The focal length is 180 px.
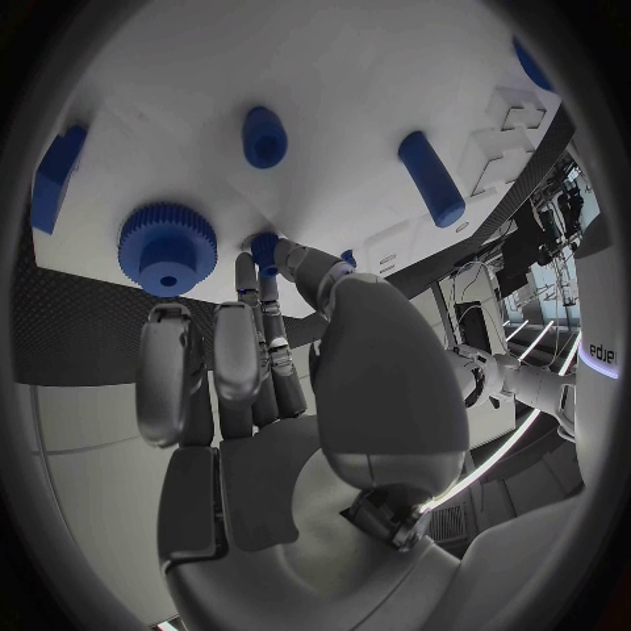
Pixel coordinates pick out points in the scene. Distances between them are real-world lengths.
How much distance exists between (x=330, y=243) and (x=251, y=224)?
79 mm

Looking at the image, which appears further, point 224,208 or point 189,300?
point 189,300

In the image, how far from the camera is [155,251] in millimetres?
69

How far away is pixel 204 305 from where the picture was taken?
0.18 m

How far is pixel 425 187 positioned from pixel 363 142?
0.04 meters

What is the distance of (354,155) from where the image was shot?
3.03 inches

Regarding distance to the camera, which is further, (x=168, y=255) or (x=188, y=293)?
(x=188, y=293)

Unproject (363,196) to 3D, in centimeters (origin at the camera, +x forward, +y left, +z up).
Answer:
(11.2, -3.7, 6.7)

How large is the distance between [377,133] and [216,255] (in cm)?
10.7

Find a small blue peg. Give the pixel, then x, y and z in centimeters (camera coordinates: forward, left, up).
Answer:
(263, 251), at (11.5, 3.2, 3.5)

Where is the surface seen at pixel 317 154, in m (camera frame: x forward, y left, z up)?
(0.073, -0.003, 0.063)

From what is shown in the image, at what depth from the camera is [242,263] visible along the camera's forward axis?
117mm

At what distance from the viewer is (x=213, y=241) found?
0.09 meters

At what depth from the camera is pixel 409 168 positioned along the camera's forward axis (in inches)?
2.65

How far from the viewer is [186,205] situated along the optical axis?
0.239 feet

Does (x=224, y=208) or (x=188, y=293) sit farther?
(x=188, y=293)

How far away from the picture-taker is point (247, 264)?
117 millimetres

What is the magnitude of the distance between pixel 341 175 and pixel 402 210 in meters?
0.09
